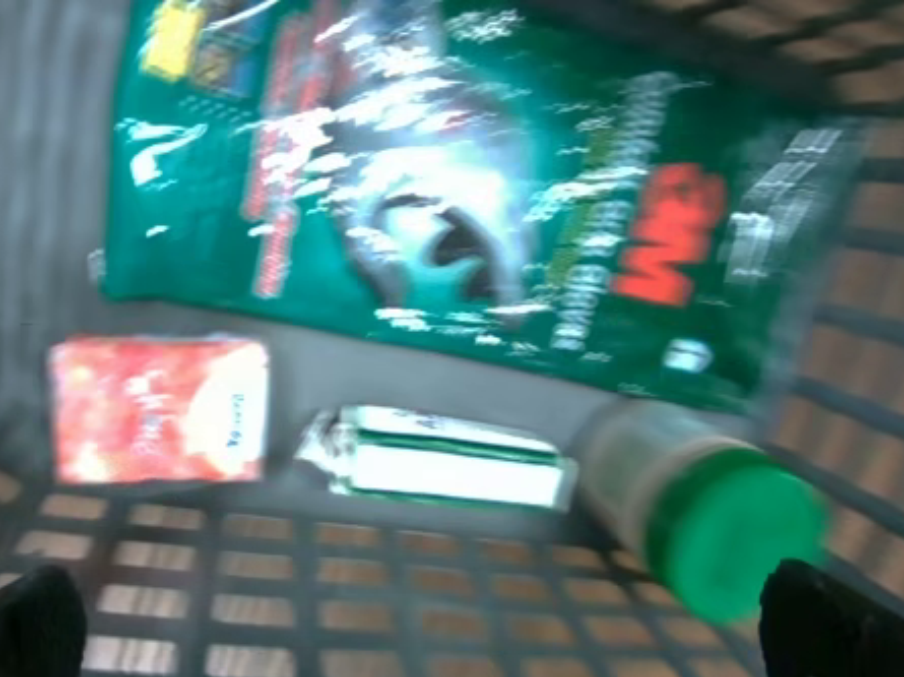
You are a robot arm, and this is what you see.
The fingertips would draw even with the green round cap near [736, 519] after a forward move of 0.124 m.
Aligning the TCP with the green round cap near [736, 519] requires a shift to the right.
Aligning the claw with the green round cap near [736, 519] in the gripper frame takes 0.116 m to the right and 0.086 m down.
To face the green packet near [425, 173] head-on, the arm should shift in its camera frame up.
